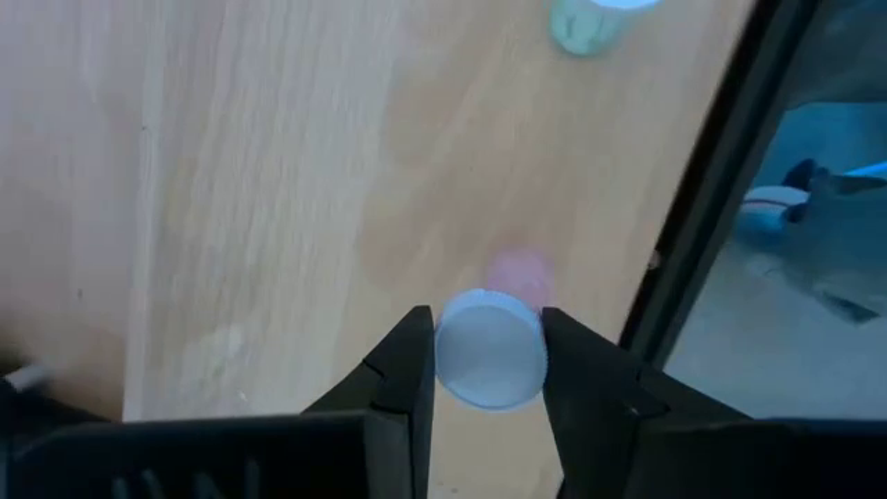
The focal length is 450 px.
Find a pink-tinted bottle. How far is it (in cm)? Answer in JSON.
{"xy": [488, 351], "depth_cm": 9.7}
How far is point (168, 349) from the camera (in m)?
0.196
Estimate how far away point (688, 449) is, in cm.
4.9
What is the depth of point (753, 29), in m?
0.161
